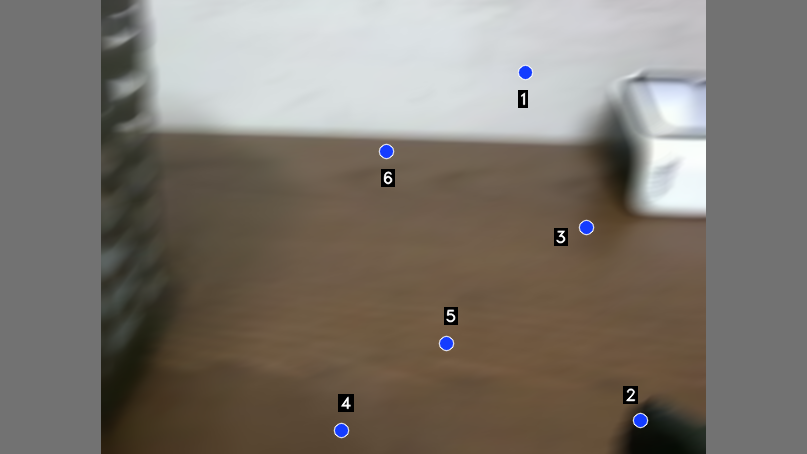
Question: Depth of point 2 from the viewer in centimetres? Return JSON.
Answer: {"result_cm": 9.5}

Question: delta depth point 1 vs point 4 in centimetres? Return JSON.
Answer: {"result_cm": 29.1}

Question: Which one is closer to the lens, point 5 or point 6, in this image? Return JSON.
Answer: {"result": "point 5"}

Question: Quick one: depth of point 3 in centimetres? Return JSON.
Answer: {"result_cm": 46.9}

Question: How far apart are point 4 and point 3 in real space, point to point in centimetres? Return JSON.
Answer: {"result_cm": 27.8}

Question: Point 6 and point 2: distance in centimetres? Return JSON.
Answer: {"result_cm": 49.6}

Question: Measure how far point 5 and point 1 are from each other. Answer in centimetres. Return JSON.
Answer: {"result_cm": 33.6}

